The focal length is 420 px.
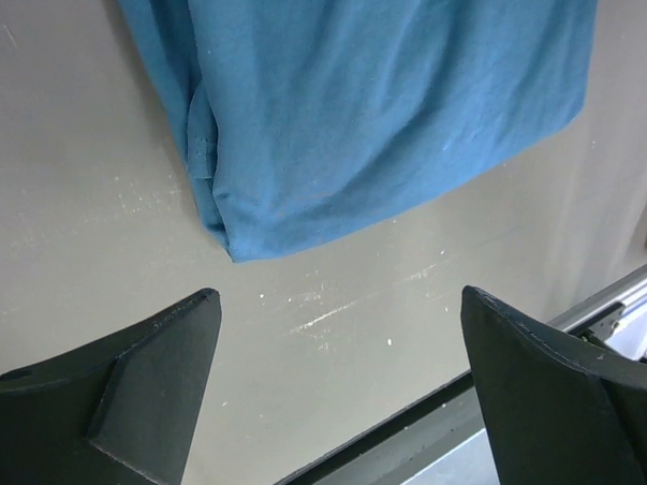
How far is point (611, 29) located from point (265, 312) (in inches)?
12.16

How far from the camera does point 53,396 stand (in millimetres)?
65

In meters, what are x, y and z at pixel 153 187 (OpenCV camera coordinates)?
(-0.078, -0.025, 0.194)

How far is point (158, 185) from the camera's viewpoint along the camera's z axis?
19.5 centimetres

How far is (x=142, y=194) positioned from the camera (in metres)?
0.194

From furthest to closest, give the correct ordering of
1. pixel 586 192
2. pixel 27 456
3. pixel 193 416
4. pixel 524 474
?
pixel 586 192, pixel 193 416, pixel 524 474, pixel 27 456

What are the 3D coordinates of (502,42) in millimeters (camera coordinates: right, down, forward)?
(86, -96, 198)

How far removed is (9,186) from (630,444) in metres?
0.207

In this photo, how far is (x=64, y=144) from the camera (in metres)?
0.169

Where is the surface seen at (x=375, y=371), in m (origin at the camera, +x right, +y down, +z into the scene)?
(0.046, 0.114, 0.368)

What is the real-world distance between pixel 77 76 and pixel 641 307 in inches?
30.23

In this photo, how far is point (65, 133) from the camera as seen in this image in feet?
0.549

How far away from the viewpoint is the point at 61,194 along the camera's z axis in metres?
0.178

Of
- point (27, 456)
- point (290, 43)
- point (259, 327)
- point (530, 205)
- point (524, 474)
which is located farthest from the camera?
point (530, 205)

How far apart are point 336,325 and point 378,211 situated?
4.60 inches

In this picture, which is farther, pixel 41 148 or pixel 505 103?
pixel 505 103

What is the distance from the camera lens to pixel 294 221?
215 millimetres

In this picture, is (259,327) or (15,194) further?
(259,327)

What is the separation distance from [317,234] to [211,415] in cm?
16.3

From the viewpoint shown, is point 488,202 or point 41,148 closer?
point 41,148

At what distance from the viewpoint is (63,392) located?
0.223 ft

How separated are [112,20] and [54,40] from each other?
0.021m

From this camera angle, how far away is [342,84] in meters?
0.171
